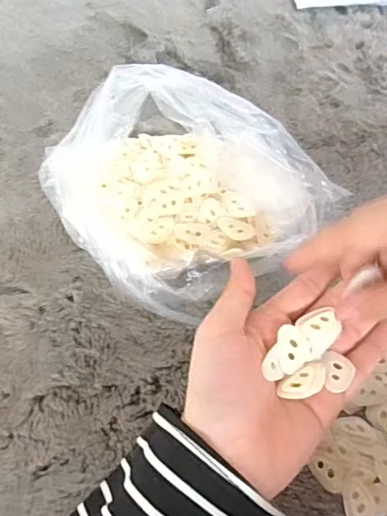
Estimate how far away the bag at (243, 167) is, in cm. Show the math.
Edges: (76, 118), (284, 282)
Real size ≈ 17.5 cm
Apparent size = √((284 − 76)² + (282 − 118)²) = 265 px
Focal length ≈ 510 px
Distance from the camera = focal length × real size / apparent size = 510 × 17.5 / 265 = 33.7 cm
